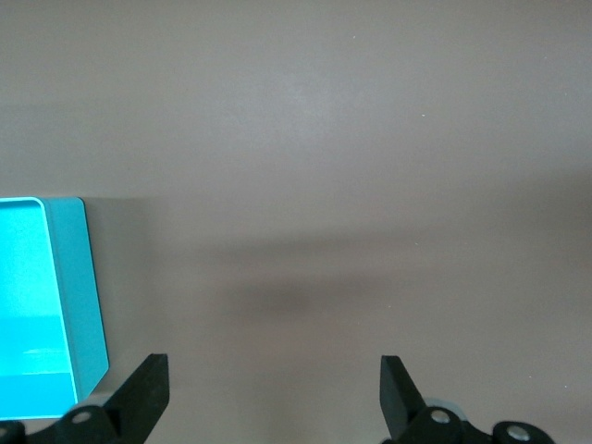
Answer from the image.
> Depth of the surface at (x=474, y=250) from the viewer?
About 57.4 cm.
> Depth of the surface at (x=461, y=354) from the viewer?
About 60.9 cm.
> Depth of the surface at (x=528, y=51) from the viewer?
About 51.9 cm.
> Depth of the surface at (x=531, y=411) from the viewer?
About 62.8 cm.
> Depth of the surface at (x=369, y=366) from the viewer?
About 61.3 cm.
